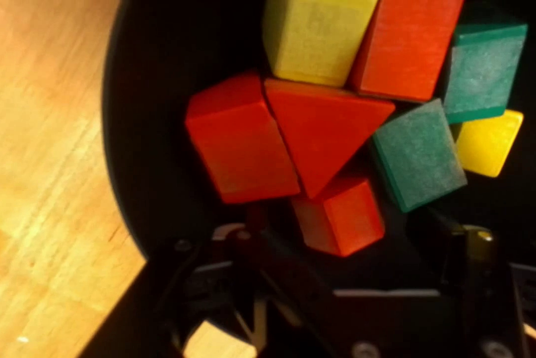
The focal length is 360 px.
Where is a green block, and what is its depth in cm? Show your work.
Location: (420, 151)
Edges: (381, 173), (454, 140)
Size in pixels = √((454 − 381)² + (173 − 140)²) = 80 px
Actual size ≈ 2.9 cm
Distance from the camera = focal length × actual size ÷ size in pixels = 360 × 2.9 ÷ 80 = 13.1 cm
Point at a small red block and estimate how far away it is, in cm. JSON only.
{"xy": [345, 218], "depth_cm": 14.2}
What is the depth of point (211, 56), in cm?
13.7
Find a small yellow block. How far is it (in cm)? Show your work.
Location: (489, 141)
Edges: (476, 173), (493, 117)
Size in pixels = √((493 − 476)² + (173 − 117)²) = 59 px
Actual size ≈ 2.3 cm
Distance from the camera = focal length × actual size ÷ size in pixels = 360 × 2.3 ÷ 59 = 14.0 cm
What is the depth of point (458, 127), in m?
0.144
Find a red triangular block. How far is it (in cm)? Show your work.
Location: (325, 129)
Edges: (273, 80), (354, 153)
Size in pixels = √((354 − 273)² + (153 − 80)²) = 109 px
Actual size ≈ 3.8 cm
Distance from the camera = focal length × actual size ÷ size in pixels = 360 × 3.8 ÷ 109 = 12.6 cm
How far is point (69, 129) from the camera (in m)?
0.169
